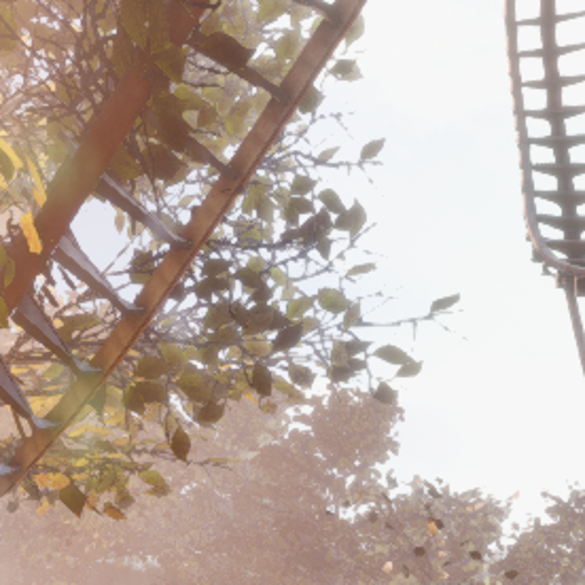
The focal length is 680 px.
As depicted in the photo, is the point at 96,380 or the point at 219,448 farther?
the point at 219,448

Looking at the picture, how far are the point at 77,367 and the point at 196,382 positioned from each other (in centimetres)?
274

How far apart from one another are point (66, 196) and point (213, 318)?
430cm

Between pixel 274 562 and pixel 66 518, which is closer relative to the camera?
pixel 66 518

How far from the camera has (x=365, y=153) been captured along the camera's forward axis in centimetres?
872

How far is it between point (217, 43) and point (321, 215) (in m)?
4.15

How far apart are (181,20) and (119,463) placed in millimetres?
10737

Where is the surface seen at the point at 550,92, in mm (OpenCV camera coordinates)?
(6717, -5357, 18483)

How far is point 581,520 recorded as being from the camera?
6429 cm

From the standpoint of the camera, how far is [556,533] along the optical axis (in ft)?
203

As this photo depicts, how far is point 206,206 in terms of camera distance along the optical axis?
23.6 ft

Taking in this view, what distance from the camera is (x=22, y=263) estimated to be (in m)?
7.03

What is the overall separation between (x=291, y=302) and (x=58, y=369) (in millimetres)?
4401

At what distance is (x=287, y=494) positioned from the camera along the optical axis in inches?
2493

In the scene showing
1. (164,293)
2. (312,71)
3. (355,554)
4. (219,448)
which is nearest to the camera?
(312,71)

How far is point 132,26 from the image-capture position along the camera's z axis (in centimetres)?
621

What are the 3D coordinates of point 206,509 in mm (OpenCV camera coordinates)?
(-9902, 23907, 75693)

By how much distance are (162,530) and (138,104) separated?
3065 inches

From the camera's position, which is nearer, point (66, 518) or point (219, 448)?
point (66, 518)

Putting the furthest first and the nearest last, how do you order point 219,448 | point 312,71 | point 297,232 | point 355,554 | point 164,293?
point 219,448, point 355,554, point 297,232, point 164,293, point 312,71

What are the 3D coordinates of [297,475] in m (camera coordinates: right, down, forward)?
(0.14, 17.97, 68.28)

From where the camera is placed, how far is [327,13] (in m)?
6.54

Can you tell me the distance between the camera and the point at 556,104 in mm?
18354
